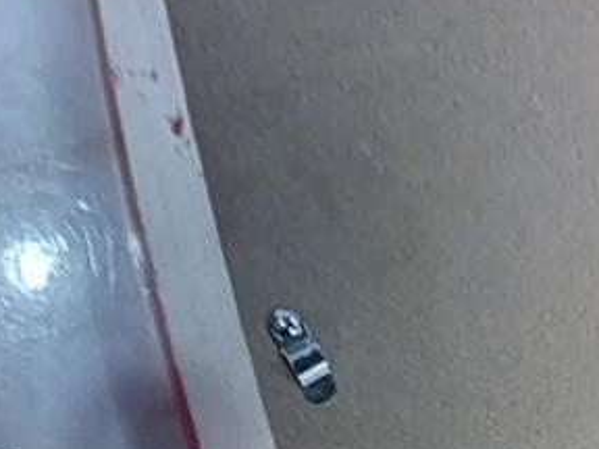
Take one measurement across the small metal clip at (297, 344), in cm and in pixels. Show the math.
Real size ≈ 2.4 cm
Endpoints: (276, 308), (329, 401)
Apparent size = sqrt((329 - 276)^2 + (401 - 308)^2) = 107 px
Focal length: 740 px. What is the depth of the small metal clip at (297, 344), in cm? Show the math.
Distance from the camera = focal length * real size / apparent size = 740 * 2.4 / 107 = 16.6 cm
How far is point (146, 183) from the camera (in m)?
0.151
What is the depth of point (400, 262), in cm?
17.4
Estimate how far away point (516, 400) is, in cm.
17.3
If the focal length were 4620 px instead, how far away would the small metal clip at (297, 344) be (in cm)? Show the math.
Distance from the camera = focal length * real size / apparent size = 4620 * 2.4 / 107 = 103.6 cm
